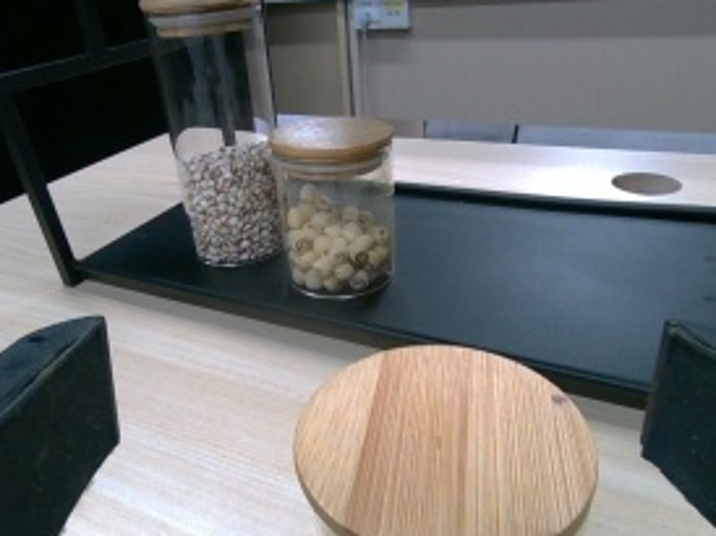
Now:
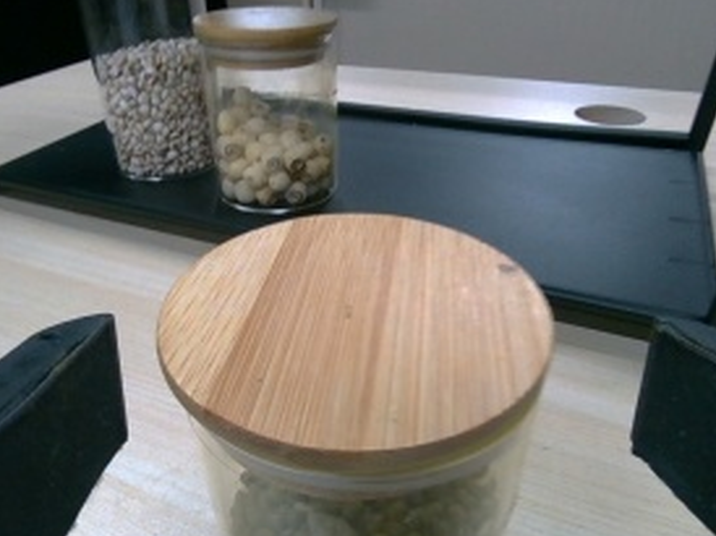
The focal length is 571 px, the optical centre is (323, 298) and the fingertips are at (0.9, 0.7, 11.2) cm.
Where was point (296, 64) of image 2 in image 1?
[358, 173]
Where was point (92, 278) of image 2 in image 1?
[183, 362]
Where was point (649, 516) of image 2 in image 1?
out of view
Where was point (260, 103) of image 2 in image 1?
[323, 198]
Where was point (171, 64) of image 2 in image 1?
[245, 168]
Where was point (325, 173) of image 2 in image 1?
[384, 261]
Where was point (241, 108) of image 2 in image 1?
[307, 204]
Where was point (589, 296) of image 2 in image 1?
[631, 382]
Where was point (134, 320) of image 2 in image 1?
[226, 403]
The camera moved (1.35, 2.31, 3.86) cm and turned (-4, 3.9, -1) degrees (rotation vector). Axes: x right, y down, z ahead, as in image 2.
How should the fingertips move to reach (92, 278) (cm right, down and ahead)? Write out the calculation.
In image 1: (183, 362)
Lens distortion: small
Corrected for the turn = (183, 362) rotated by (4, -3.9, 1) degrees = (141, 320)
Parallax in x = 141 − 92 = 49 px
Pixels from centre = 141 − 323 = -182 px
Depth = (focal length × move right − pixels from centre × move ahead) ÷ parallax = (571 × 1.35 − (-182) × 3.86) ÷ 49 = (770.85 − (-702.52)) ÷ 49 = 1473.37 ÷ 49 = 30.1 cm
Right of the camera = (x − centre x) × depth ÷ focal length = (92 − 323) × 30.1 ÷ 571 = -12.2 cm
Down from the camera = (y − centre y) × depth ÷ focal length = (278 − 298) × 30.1 ÷ 571 = -1.1 cm
From the fingertips = (right, down, depth) − fingertips = (-12.2, -1.1, 30.1) − (0.9, 0.7, 11.2) = (-13.1, -1.8, 18.9) cm
Between the fingers? no
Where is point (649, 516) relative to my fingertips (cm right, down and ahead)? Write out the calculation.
In image 1: out of view, so can't triangulate
Depth ≈ 17.4 cm
Right of the camera = (x − centre x) × depth ÷ focal length = (649 − 323) × 17.4 ÷ 571 = 9.9 cm
Down from the camera = (y − centre y) × depth ÷ focal length = (516 − 298) × 17.4 ÷ 571 = 6.6 cm
From the fingertips = (right, down, depth) − fingertips = (9.9, 6.6, 17.4) − (0.9, 0.7, 11.2) = (9.0, 5.9, 6.2) cm
Between the fingers? no
